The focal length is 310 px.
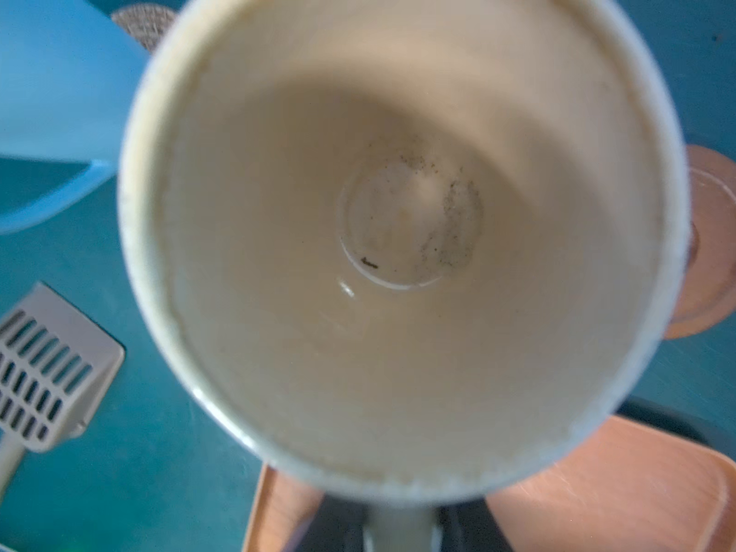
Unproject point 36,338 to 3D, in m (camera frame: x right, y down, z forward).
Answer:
(-0.246, 0.043, 0.257)

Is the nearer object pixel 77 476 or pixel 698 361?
pixel 698 361

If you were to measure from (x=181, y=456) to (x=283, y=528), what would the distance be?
0.316ft

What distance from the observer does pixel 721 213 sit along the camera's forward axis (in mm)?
162

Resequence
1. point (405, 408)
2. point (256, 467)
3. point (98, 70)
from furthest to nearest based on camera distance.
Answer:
point (256, 467), point (98, 70), point (405, 408)

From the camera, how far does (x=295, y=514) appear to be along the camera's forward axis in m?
0.255

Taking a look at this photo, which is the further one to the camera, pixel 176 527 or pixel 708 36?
pixel 176 527

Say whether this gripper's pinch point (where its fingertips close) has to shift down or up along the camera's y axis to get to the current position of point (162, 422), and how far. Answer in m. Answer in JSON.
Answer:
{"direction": "down", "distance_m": 0.063}

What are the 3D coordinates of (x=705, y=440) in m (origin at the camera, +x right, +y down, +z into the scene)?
(0.223, 0.102, 0.194)

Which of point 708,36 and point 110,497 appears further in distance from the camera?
point 110,497

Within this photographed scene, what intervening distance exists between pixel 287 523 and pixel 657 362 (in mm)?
287

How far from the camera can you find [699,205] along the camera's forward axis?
0.539 ft

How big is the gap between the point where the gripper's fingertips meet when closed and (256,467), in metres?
0.207

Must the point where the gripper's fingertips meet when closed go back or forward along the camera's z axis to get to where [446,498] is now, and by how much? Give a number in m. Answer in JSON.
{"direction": "back", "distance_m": 0.048}

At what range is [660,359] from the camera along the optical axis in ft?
0.624

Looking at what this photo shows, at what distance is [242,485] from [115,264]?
0.187 metres

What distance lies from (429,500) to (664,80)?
0.812 ft

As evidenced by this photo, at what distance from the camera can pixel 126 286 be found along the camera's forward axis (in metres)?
0.254

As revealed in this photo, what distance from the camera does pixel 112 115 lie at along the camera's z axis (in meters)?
0.161

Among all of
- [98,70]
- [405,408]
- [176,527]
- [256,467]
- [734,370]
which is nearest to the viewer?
[405,408]

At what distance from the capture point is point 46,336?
256mm

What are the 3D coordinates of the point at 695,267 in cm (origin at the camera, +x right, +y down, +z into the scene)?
(19.6, -0.5, 17.0)

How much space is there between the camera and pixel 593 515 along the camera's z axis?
213 mm

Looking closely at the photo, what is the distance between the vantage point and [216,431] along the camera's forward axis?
26.0 centimetres

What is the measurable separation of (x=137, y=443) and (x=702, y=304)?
1.356 feet

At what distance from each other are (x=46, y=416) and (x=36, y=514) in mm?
117

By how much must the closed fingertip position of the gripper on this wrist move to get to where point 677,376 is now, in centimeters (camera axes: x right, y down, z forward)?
(19.5, 1.7, 9.3)
